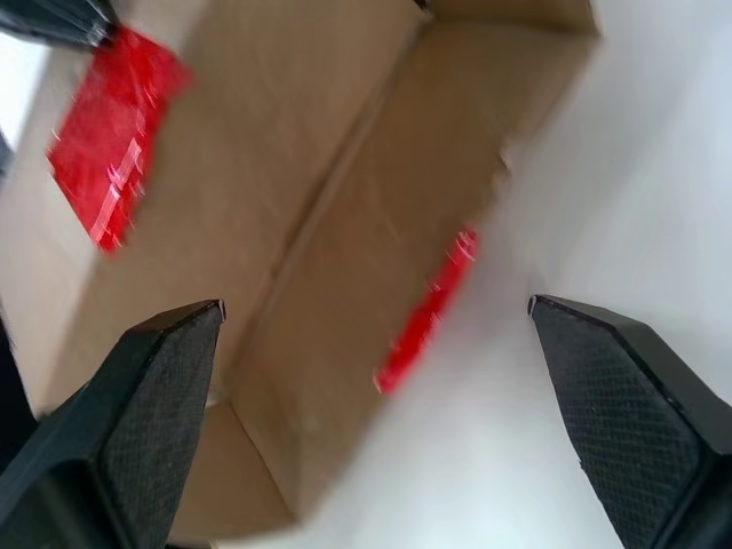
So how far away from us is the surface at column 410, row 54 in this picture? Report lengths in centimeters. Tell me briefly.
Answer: The distance between the lens and the surface at column 410, row 54 is 14.6cm.
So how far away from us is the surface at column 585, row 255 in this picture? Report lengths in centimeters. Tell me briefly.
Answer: The distance between the lens and the surface at column 585, row 255 is 10.3cm.
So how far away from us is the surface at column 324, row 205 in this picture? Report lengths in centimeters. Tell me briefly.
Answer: The distance between the lens and the surface at column 324, row 205 is 14.2cm.
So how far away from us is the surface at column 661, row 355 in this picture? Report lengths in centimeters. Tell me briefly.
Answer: The distance between the lens and the surface at column 661, row 355 is 6.8cm.
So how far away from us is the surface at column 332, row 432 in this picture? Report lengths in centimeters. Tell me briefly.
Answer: The distance between the lens and the surface at column 332, row 432 is 12.6cm.
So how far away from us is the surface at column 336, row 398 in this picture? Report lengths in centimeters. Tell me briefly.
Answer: The distance between the lens and the surface at column 336, row 398 is 12.6cm.
